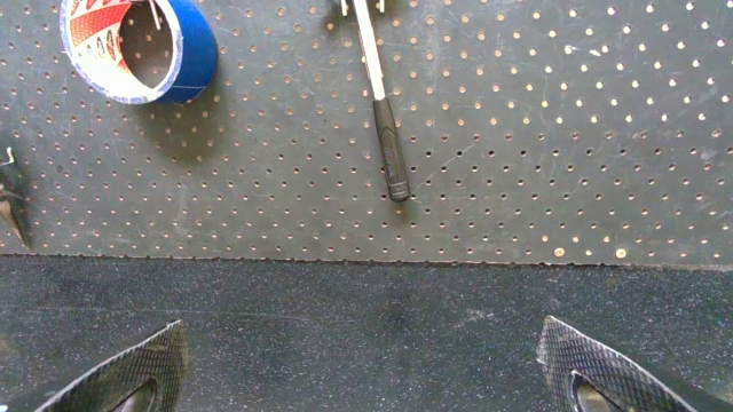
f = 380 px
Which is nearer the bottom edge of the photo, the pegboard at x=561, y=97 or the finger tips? The finger tips
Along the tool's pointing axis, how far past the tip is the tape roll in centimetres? Approx. 22.8 centimeters
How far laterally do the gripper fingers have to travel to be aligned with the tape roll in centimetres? Left: 20.2 centimeters
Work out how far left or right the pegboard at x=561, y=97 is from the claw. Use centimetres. Right: 14.4 centimeters
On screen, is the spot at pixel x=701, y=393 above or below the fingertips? Below
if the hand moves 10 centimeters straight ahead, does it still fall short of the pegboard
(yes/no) Yes
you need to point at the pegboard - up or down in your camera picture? Up
